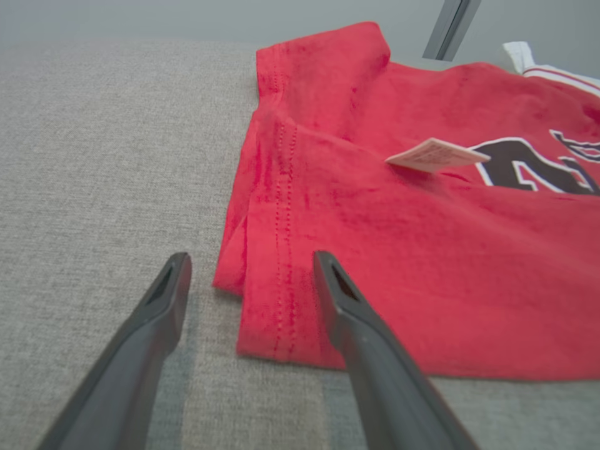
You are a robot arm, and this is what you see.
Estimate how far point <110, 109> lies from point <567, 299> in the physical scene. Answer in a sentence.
The vector from point <567, 299> to point <110, 109> has a length of 10 inches.

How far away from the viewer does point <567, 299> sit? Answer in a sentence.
The depth of point <567, 299> is 5 inches.

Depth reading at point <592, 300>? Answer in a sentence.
In camera coordinates, point <592, 300> has a depth of 5 inches.

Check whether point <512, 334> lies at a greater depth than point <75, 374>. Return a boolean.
true

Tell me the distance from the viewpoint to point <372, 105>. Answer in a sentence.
Point <372, 105> lies at roughly 8 inches from the camera.

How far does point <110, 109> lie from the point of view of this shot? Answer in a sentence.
Point <110, 109> lies at roughly 7 inches from the camera.

